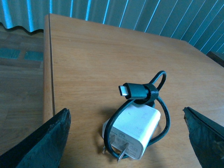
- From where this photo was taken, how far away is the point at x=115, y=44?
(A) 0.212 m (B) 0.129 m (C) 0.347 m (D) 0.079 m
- (C)
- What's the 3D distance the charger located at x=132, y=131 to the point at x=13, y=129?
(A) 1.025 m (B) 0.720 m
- (B)
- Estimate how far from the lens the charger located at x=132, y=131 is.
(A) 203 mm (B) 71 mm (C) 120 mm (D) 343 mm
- (C)
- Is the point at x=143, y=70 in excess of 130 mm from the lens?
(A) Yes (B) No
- (A)
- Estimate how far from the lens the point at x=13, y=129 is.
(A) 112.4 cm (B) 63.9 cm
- (B)
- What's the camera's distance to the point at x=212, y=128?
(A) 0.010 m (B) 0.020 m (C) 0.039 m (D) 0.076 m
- (D)
